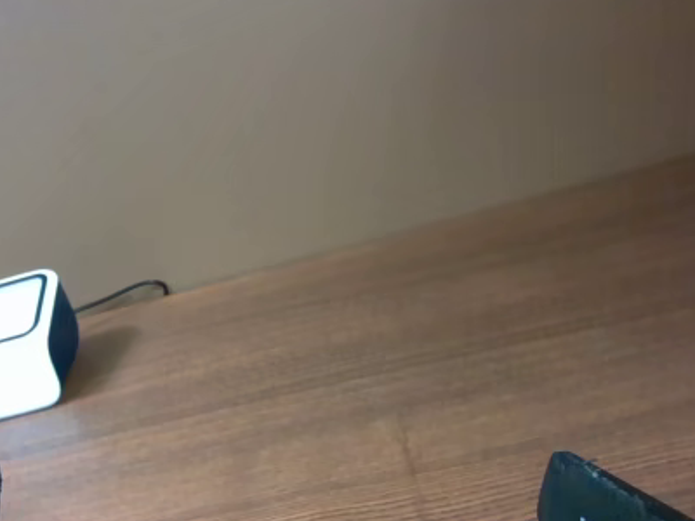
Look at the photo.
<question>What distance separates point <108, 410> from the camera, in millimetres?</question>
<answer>440 millimetres</answer>
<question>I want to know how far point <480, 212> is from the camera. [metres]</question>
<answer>0.642 metres</answer>
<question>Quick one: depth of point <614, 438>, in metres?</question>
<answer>0.329 metres</answer>
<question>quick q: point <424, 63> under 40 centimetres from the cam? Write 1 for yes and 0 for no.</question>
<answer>0</answer>
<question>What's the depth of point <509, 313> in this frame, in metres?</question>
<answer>0.458 metres</answer>
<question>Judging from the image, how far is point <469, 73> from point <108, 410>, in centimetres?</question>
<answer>46.4 centimetres</answer>
